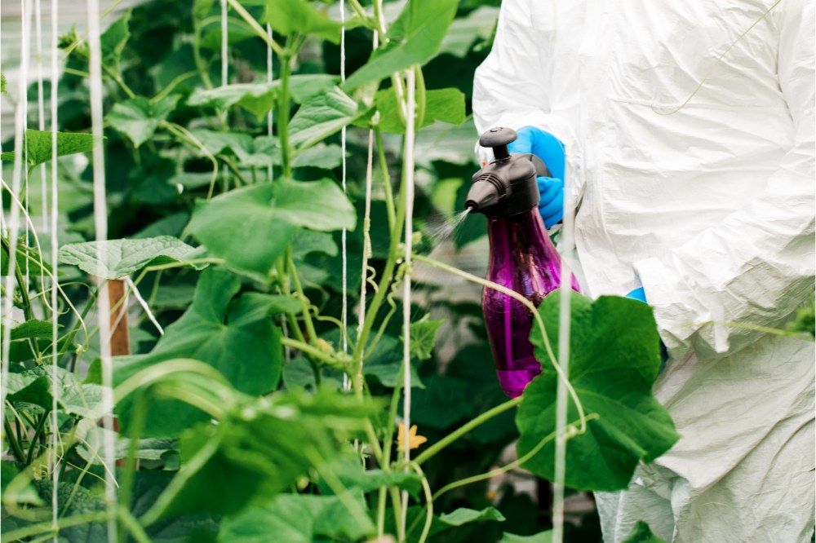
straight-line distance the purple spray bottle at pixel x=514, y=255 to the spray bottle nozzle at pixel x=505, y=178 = 0.3 feet
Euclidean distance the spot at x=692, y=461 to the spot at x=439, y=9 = 2.1 feet
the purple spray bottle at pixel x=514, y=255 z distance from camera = 4.4 feet
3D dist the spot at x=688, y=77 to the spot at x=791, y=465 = 1.4 feet
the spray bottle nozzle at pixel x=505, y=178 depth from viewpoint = 4.2 feet
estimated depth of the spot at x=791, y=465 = 4.6 feet
